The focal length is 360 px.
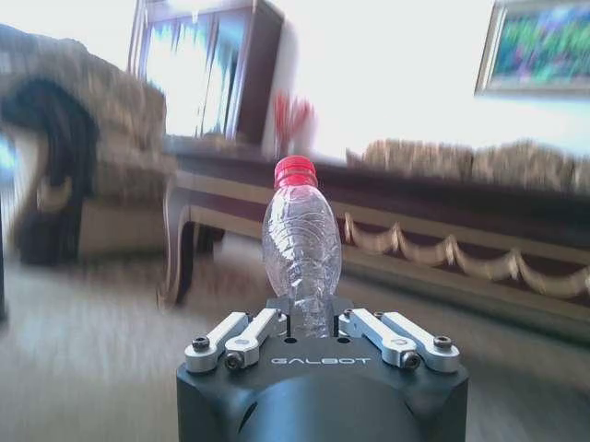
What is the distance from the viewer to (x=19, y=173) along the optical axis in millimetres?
1170

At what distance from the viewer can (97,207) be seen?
53.18 inches

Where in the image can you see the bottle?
[301,247]

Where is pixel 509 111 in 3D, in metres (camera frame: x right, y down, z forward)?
(1.399, -0.717, 2.276)

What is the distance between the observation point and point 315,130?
290.5cm

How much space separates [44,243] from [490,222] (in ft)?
4.39

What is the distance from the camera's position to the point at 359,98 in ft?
8.89

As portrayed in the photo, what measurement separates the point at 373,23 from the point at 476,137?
112.1 cm

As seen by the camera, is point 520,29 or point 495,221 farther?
point 520,29

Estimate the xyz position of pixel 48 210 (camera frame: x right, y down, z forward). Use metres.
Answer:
(-0.817, -0.046, 1.210)

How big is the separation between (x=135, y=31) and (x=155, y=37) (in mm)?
192

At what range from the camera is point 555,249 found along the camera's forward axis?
621mm

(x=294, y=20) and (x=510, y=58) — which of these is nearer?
(x=510, y=58)

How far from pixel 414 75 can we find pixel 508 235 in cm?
217.9

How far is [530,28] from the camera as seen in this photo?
2192 mm

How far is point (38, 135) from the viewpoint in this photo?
114.4cm

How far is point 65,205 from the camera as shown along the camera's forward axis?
1.25 metres

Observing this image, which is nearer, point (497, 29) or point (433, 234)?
point (433, 234)
